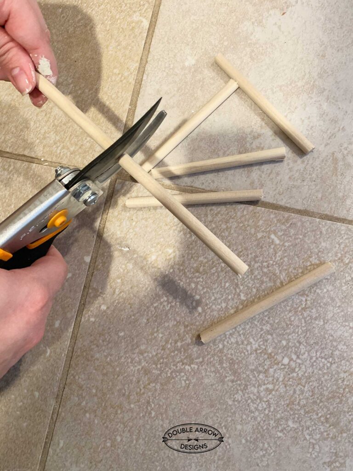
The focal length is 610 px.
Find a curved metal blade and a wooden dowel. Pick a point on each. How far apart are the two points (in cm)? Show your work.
Curved metal blade: pixel (113, 151), depth ~ 32.2 cm
Wooden dowel: pixel (143, 179), depth ~ 33.1 cm
Difference in the image plane ~ 2.1 cm
Depth difference = 33.1 - 32.2 = 0.9 cm
Total distance = sqrt(difference in the image plane**2 + depth difference**2) = sqrt(2.1**2 + 0.9**2) = 2.3 cm
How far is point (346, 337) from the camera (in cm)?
41.0
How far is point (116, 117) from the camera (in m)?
0.43
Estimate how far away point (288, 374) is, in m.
0.41
